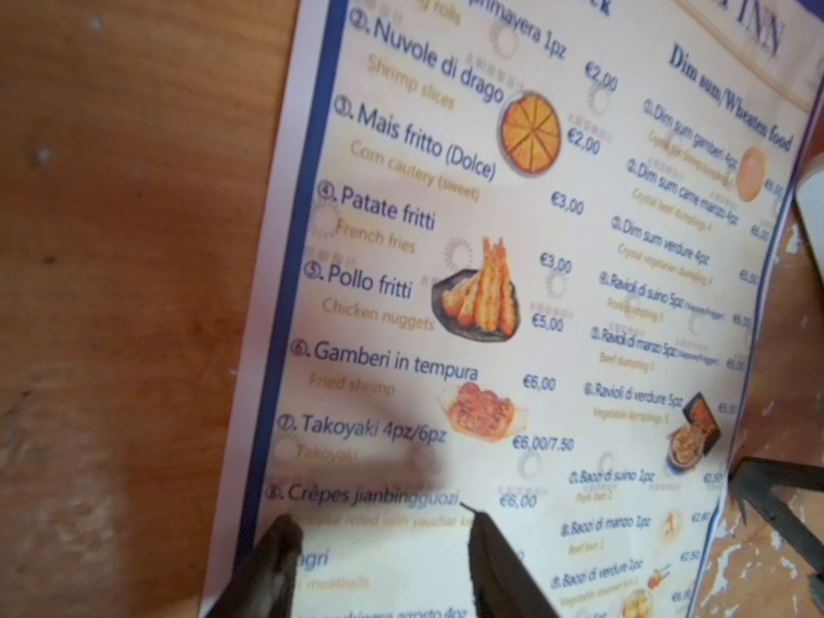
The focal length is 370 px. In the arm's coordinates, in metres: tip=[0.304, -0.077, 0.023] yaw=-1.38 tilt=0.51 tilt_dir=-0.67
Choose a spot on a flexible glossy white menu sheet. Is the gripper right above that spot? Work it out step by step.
Flexible glossy white menu sheet: at (535, 164)
Going straight down, the gripper lands at: (370, 512)
Offset right in the picture ≈ 0.050 m
Offset up in the picture ≈ 0.089 m
Picture right, in the arm's axes = (cos(yaw), sin(yaw)) = (cos(-1.38), sin(-1.38)) = (0.190, -0.982)
Picture up, in the arm's axes = (-sin(yaw), cos(yaw)) = (0.982, 0.190)
Move = offset right * picture right + offset up * picture up = 0.050 * (0.190, -0.982) + 0.089 * (0.982, 0.190) = (0.097, -0.032) m
New position = tip + move = (0.304, -0.077) + (0.097, -0.032) = (0.401, -0.109) m
Length of the move = sqrt(0.097^2 + (-0.032)^2) = 0.102 m
Lined up (within 0.02 m)? 0.102 >= 0.02, so no
